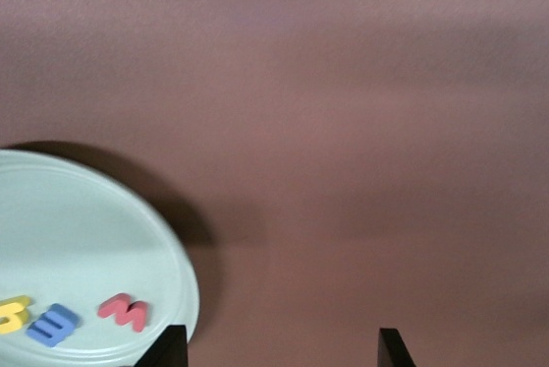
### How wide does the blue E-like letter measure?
2.5 centimetres

